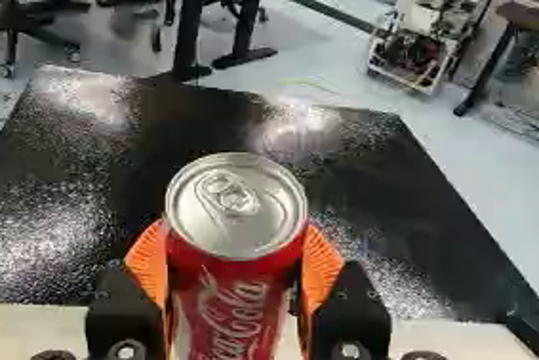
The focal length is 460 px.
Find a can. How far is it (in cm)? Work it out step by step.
Pixel: (237, 206)
Endpoints: (170, 267), (294, 267)
Apparent size = 294 - 170 = 124 px
Real size ≈ 3.7 cm
Depth = focal length · real size / apparent size = 460 · 3.7 / 124 = 13.7 cm
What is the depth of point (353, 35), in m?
3.74
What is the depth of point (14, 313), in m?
0.27
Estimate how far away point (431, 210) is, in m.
0.45
